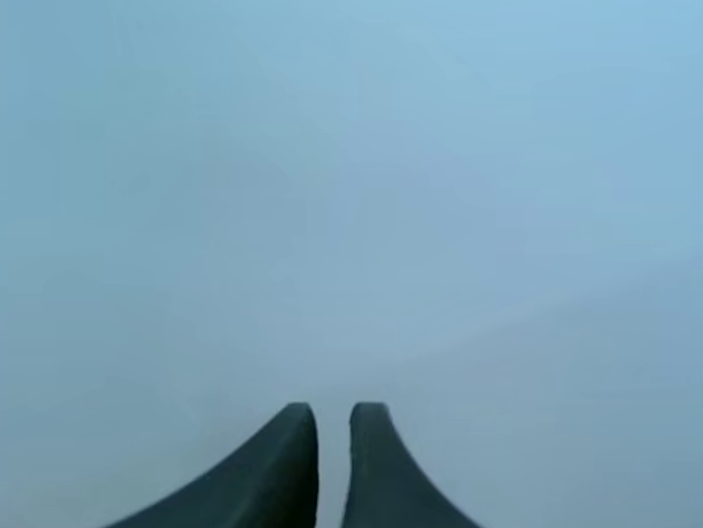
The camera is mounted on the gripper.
Question: Along the viewing direction, how far away is the spot at pixel column 174, row 240? (Unit: m)
Answer: It's 0.319 meters away.

Question: Estimate the camera's range to the spot at pixel column 220, row 110. (Unit: m)
Answer: It's roughly 0.276 meters from the lens.

Question: I'd like the distance from the camera to the spot at pixel column 46, row 93. (Unit: m)
Answer: 0.282 meters from the camera.

Question: Which is the closer of the two, the spot at pixel column 9, row 3 or the spot at pixel column 403, row 280?
Answer: The spot at pixel column 9, row 3 is in front.

Question: Verify: the spot at pixel column 231, row 193 has smaller depth from the camera than the spot at pixel column 493, row 457.
Answer: Yep.

Question: What is the Euclidean distance between the spot at pixel column 174, row 240 and the spot at pixel column 9, row 3? (Unit: m)
Answer: It's about 0.125 meters.

